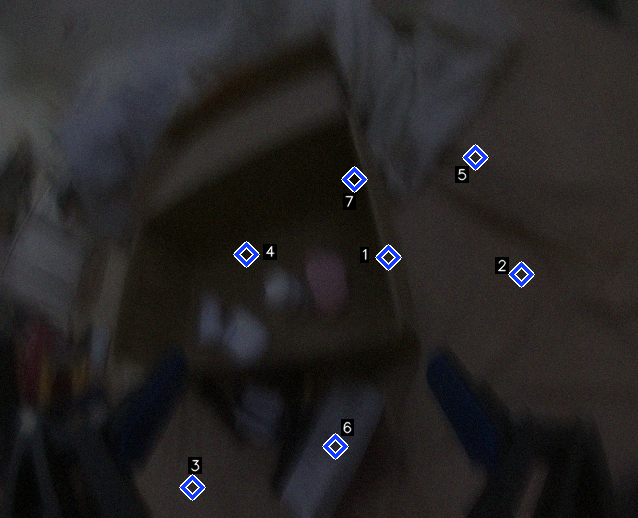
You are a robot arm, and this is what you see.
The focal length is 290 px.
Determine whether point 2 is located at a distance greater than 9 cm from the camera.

Yes

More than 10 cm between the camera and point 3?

Yes

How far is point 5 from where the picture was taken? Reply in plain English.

Approximately 24.5 cm.

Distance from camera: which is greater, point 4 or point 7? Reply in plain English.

My answer is point 4.

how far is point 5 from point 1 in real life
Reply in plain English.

About 18.7 cm, straight-line.

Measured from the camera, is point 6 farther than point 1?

Yes

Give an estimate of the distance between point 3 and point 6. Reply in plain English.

Around 19.5 cm.

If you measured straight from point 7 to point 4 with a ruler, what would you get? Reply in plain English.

Around 15.4 cm.

